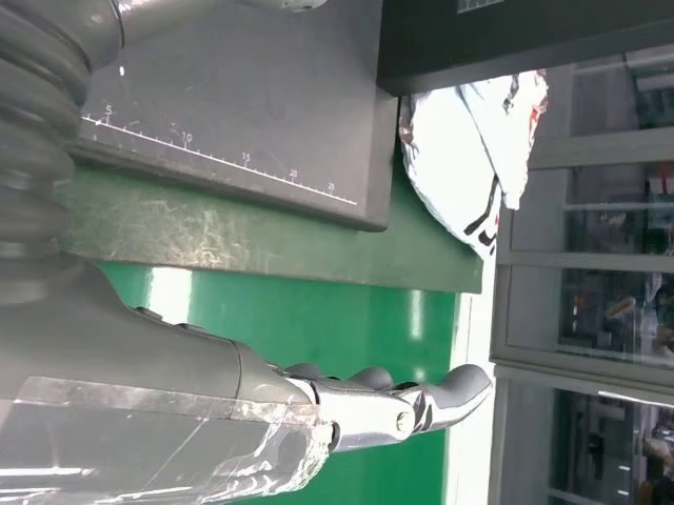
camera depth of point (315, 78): 39.8 cm
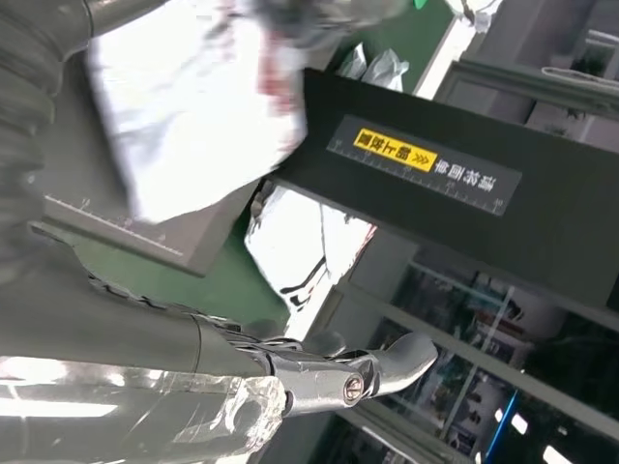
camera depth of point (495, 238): 37.5 cm
